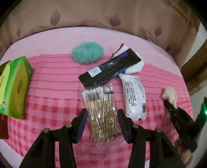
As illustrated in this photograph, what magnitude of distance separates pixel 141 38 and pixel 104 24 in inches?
8.36

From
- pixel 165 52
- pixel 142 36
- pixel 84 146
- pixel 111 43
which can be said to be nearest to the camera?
pixel 84 146

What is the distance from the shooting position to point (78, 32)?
256 mm

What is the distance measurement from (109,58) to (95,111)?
152mm

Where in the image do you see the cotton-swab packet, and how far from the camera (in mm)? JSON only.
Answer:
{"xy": [102, 112], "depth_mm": 131}

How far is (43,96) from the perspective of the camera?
0.14 m

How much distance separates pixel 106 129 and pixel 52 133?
88 mm

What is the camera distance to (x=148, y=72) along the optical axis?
223mm

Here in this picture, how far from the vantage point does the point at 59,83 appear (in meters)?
0.15

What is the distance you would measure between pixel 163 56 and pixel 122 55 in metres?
0.34

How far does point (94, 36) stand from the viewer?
0.832 feet

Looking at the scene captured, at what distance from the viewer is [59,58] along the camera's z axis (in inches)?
7.26

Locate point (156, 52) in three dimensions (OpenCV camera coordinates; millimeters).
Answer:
(291, -196, 315)

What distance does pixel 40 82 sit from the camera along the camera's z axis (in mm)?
145

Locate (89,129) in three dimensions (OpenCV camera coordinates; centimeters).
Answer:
(-2.3, 7.4, 12.9)

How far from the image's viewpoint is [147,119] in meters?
0.15

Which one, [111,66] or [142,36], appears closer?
[111,66]

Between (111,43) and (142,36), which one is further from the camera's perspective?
(142,36)
